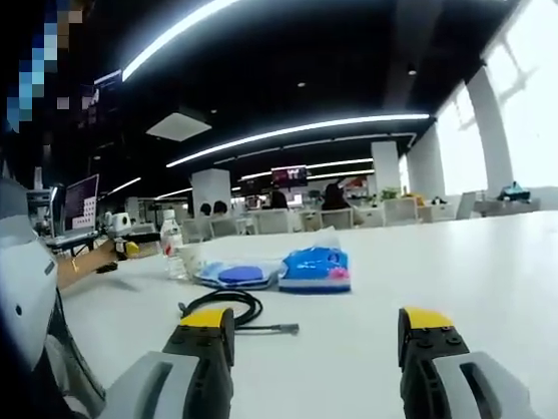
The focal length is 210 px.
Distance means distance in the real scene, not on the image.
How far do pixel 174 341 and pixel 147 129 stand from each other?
4525 mm

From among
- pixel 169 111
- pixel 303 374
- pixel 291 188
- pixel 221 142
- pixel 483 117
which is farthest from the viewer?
pixel 221 142

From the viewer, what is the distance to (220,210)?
356.8 centimetres

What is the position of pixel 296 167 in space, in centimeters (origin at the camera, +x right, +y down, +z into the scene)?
(30.0, -75.4, 381.6)

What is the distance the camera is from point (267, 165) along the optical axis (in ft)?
18.45

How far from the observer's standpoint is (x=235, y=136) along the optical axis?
472.9cm

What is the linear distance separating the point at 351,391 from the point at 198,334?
13.6 cm

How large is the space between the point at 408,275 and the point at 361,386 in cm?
28.9

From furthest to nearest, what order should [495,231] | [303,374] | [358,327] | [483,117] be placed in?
[483,117] > [495,231] > [358,327] > [303,374]

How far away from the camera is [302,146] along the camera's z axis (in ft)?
17.97

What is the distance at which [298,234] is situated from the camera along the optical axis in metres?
1.17

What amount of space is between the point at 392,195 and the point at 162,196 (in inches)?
217.91

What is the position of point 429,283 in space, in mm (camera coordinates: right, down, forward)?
(253, 127, 282)

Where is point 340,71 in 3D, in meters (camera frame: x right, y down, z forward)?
(0.791, -1.995, 2.509)

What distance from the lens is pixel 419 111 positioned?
339.0 cm

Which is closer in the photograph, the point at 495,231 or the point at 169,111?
the point at 495,231

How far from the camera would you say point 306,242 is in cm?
90.2

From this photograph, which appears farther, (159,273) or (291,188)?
(291,188)

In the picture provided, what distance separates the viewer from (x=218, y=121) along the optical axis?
3.91m

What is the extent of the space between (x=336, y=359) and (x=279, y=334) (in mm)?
84

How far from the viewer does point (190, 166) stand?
5.41m

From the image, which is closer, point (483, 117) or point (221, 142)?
point (483, 117)

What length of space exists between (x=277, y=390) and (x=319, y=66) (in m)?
3.17
